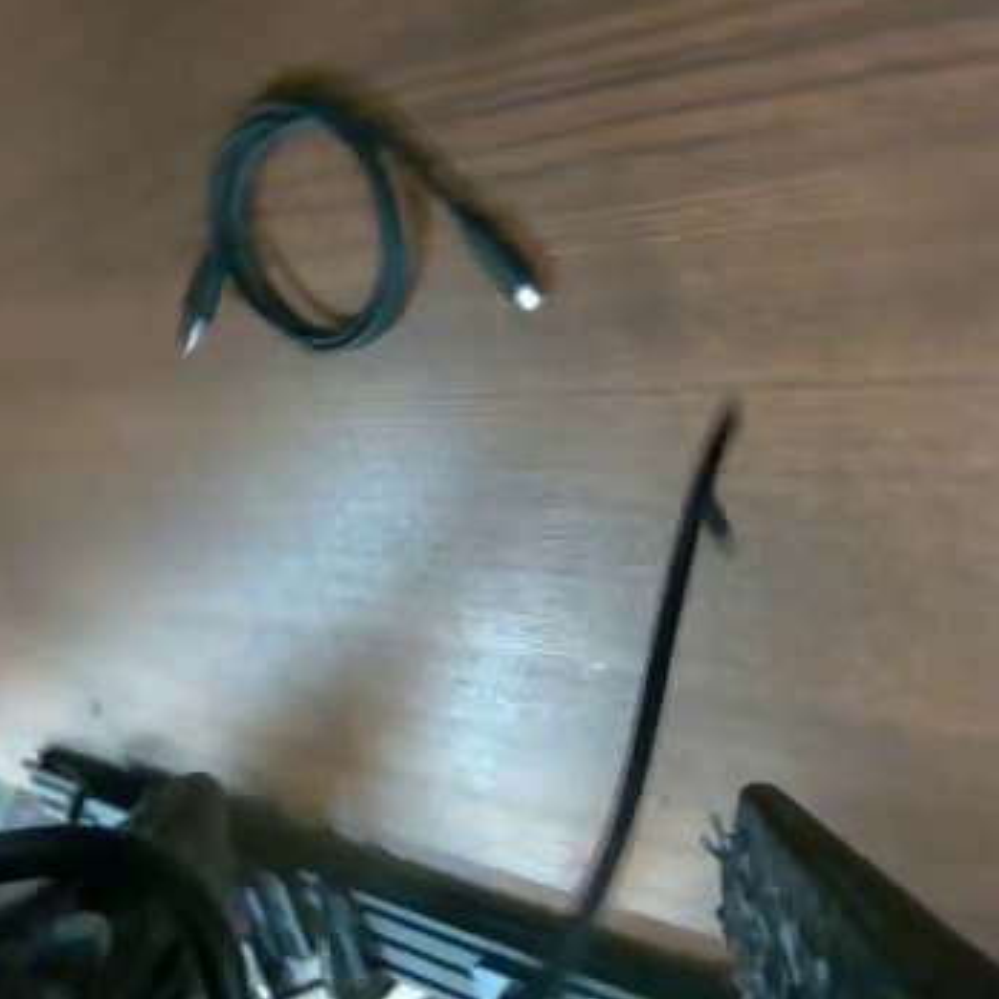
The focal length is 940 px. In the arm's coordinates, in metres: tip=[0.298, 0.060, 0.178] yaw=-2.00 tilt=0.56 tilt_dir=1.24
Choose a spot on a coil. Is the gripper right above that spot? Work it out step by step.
Coil: at (311, 231)
Spot straight below the gripper: (890, 329)
Gap right in the image ≈ -0.199 m
Gap up in the image ≈ 0.000 m
Image right, in the arm's axes = (cos(yaw), sin(yaw)) = (cos(-2.00), sin(-2.00)) = (-0.416, -0.909)
Image up, in the arm's axes = (-sin(yaw), cos(yaw)) = (0.909, -0.416)
Move = gap right × image right + gap up × image up = -0.199 × (-0.416, -0.909) + 0.000 × (0.909, -0.416) = (0.083, 0.181) m
New position = tip + move = (0.298, 0.060) + (0.083, 0.181) = (0.381, 0.241) m
Length of the move = √(0.083² + 0.181²) = 0.199 m
Lined up (within 0.02 m)? 0.199 ≥ 0.02, so no
